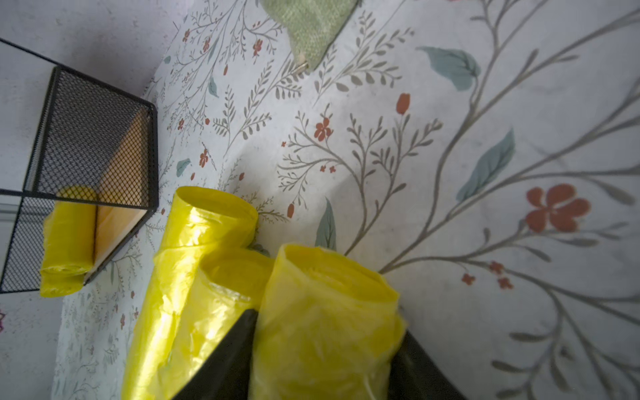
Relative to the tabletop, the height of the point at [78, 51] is 7.9 centimeters.
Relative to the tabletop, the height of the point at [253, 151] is 0.0 centimeters.
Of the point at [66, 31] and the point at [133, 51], the point at [133, 51] is lower.
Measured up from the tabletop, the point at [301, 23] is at 2.2 centimeters.
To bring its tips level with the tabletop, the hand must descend 2.4 centimeters.
